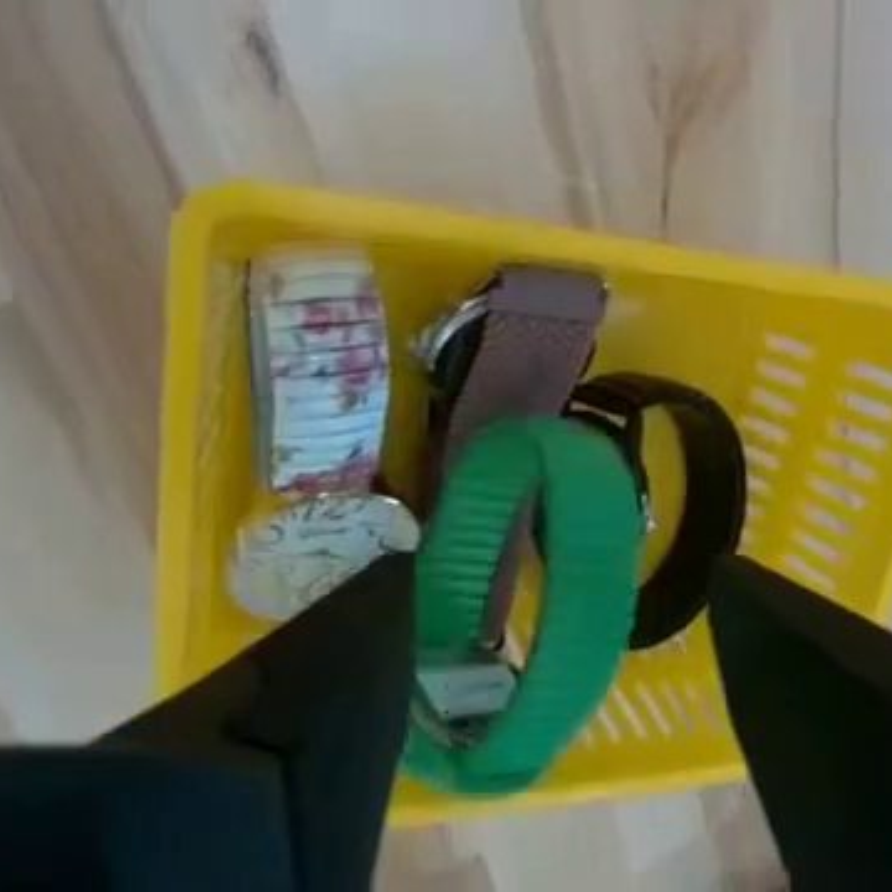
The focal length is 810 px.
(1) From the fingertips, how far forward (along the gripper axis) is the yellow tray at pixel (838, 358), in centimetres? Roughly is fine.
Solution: 8 cm.
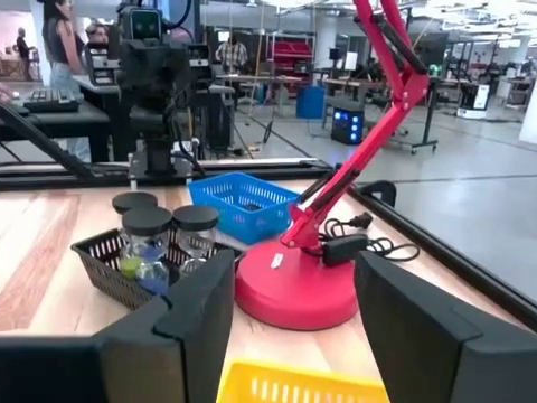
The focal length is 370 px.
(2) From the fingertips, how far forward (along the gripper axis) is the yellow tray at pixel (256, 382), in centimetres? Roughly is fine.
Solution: 9 cm.
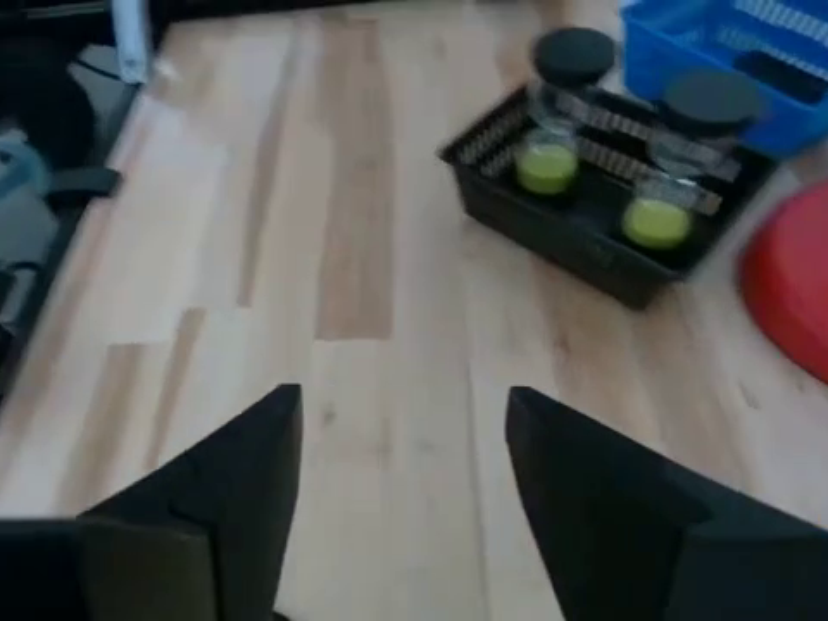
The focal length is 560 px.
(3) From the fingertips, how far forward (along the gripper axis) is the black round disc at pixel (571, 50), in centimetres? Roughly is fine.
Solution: 24 cm.
